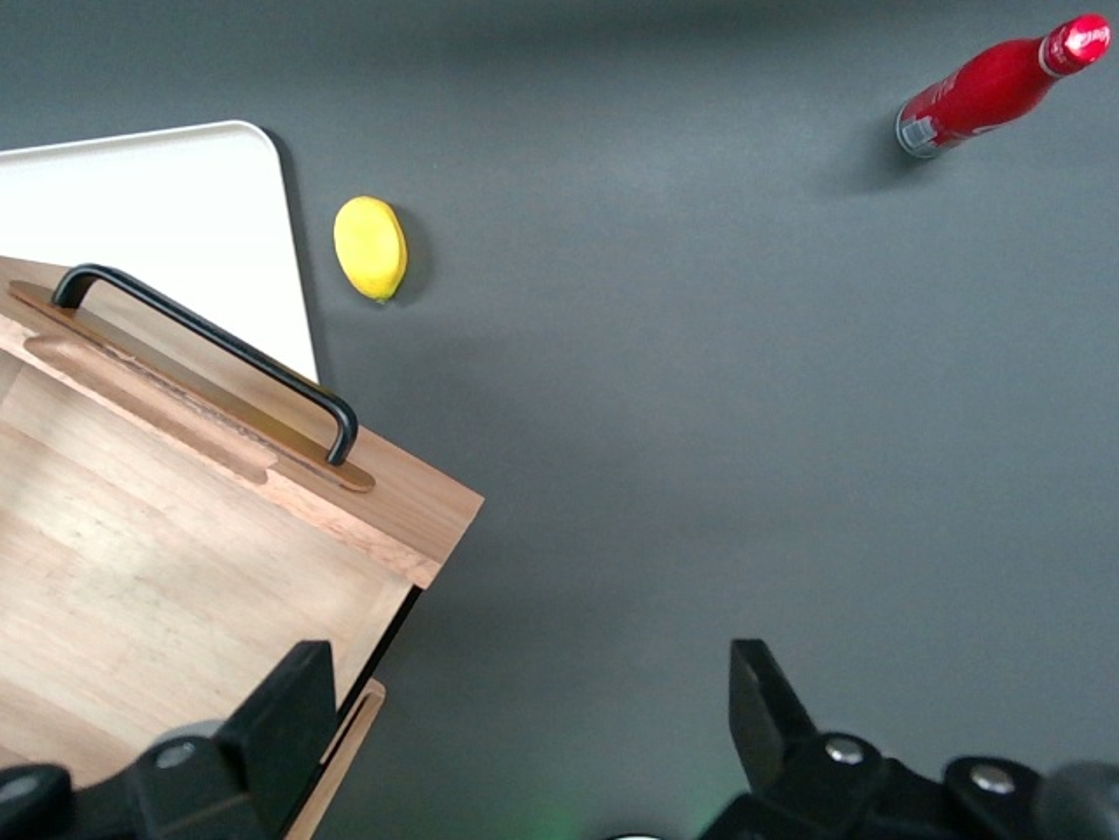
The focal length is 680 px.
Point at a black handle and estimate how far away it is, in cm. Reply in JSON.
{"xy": [72, 289], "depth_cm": 31.6}
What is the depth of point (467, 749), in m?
0.67
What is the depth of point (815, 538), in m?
0.63
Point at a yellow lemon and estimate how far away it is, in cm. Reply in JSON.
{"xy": [371, 249], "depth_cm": 55.2}
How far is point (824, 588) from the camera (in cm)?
63.8
